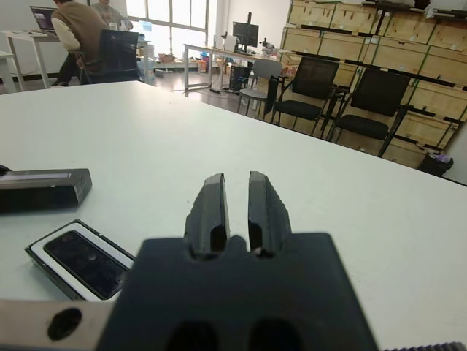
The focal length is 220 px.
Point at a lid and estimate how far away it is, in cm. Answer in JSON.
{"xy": [41, 189], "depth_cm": 23.2}
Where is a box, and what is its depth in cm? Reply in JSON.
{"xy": [74, 257], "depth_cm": 18.4}
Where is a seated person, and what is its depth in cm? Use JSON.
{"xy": [76, 28], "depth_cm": 168.1}
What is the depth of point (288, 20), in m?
2.855
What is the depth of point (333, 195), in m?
0.363
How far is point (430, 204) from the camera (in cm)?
38.1
